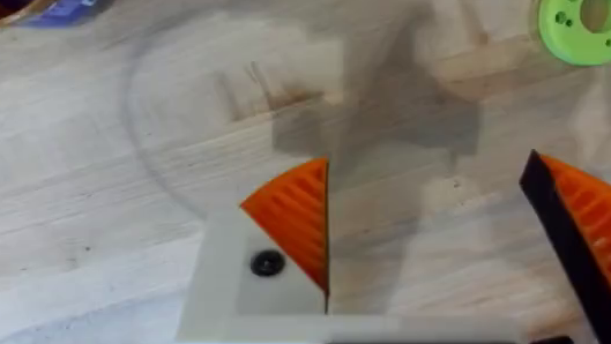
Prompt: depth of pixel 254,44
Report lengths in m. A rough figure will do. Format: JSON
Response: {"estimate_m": 0.37}

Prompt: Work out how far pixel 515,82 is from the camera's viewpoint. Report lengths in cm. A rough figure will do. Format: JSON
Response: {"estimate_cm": 38}

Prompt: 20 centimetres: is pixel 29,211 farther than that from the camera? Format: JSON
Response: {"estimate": true}

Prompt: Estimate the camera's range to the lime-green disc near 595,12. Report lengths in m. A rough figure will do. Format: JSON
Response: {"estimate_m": 0.36}

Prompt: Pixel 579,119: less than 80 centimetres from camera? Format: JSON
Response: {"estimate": true}

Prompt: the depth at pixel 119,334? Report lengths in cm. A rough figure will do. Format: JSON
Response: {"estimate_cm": 41}

